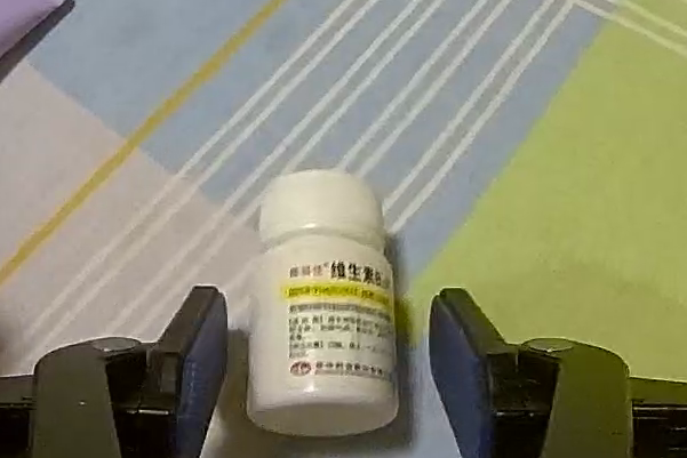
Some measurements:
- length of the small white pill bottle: 4 cm
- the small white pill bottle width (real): 2 cm
